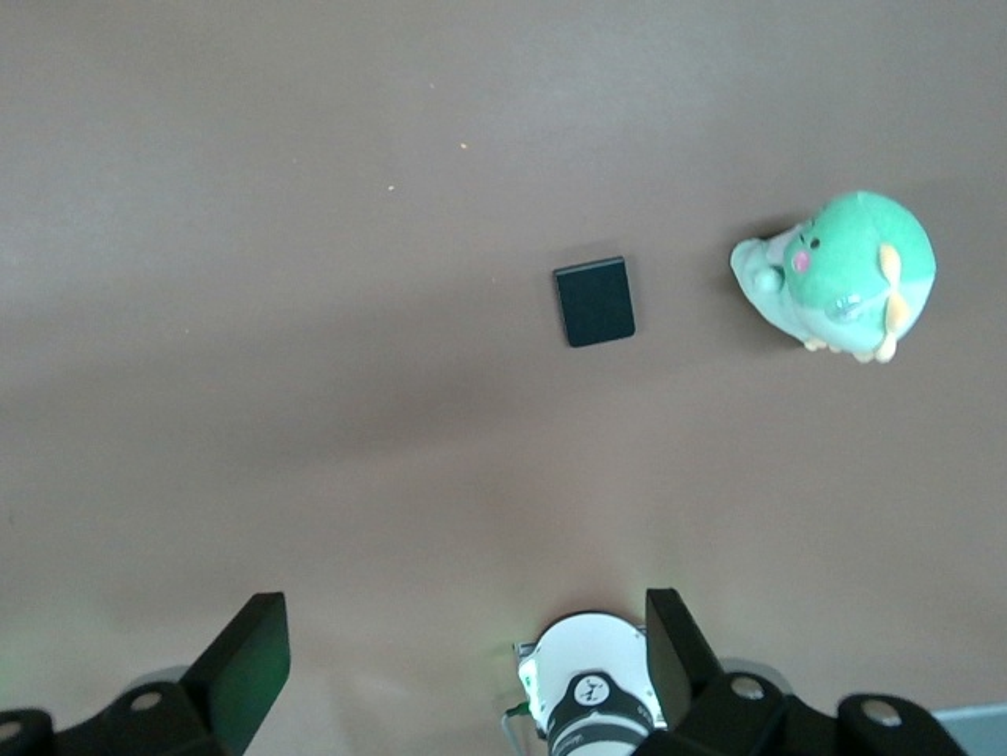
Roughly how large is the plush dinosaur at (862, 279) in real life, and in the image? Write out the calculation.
Real span ≈ 15.7 cm
Opposite edges: (771, 322), (931, 247)
Span in pixels = √((931 − 771)² + (322 − 247)²) = 177 px
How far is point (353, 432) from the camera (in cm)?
69.5
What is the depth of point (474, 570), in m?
0.75
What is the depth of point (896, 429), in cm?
67.3
